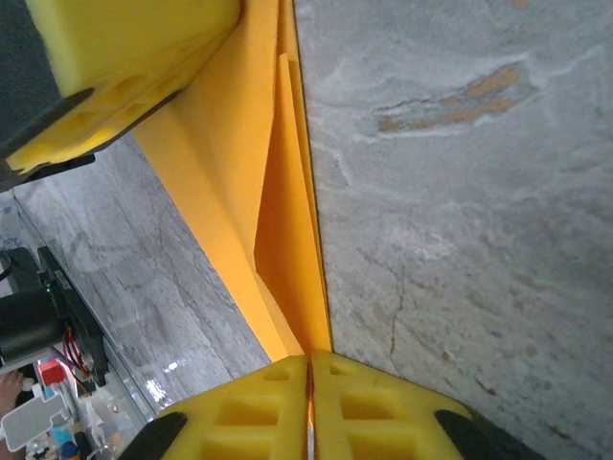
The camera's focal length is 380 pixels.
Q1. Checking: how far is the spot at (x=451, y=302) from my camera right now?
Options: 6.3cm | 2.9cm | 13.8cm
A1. 6.3cm

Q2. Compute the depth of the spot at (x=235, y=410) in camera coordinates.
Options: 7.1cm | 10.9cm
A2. 7.1cm

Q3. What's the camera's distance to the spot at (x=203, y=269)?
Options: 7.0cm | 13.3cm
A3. 13.3cm

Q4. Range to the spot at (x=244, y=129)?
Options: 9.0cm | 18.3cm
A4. 9.0cm

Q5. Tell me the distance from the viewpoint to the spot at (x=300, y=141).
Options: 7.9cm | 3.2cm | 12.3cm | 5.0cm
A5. 7.9cm

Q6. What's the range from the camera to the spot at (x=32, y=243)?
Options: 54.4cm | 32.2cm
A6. 54.4cm

